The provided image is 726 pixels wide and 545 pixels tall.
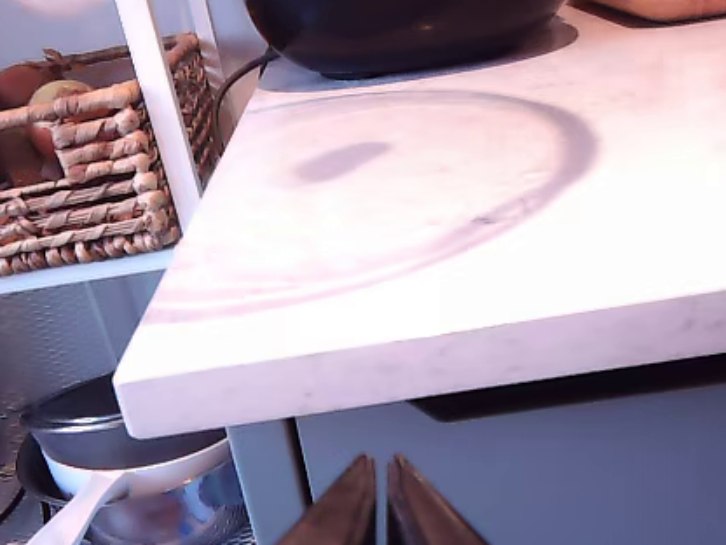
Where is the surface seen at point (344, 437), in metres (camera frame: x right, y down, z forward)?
(-0.005, 0.048, 0.229)

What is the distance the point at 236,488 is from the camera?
2.406ft

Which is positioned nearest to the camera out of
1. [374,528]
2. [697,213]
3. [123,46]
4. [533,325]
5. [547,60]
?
[374,528]

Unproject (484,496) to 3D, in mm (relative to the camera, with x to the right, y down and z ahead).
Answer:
(37, 68, 238)

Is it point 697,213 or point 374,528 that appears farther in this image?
point 697,213

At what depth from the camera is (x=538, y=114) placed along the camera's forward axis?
15.42 inches

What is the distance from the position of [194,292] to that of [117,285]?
651 mm

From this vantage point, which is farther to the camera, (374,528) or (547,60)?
(547,60)

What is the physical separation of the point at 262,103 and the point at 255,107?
11 mm

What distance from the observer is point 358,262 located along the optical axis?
25.2 cm

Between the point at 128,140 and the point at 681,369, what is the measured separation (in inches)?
16.23

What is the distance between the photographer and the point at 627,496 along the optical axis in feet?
0.778

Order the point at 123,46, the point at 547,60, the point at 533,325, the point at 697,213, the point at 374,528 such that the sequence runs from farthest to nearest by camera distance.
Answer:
1. the point at 123,46
2. the point at 547,60
3. the point at 697,213
4. the point at 533,325
5. the point at 374,528

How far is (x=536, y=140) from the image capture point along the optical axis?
1.147 feet

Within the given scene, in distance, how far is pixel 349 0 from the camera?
1.637 ft

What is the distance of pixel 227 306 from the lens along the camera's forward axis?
237 millimetres

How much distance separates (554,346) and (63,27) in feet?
2.438

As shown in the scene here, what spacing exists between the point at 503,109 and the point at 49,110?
0.297 meters

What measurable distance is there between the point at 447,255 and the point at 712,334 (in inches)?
3.13

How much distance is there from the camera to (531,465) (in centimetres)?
23.3

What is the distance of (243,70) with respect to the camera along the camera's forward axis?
736 mm

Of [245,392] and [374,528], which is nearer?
[374,528]

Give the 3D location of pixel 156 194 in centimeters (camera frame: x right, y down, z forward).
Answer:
(-14.2, -5.3, 55.2)
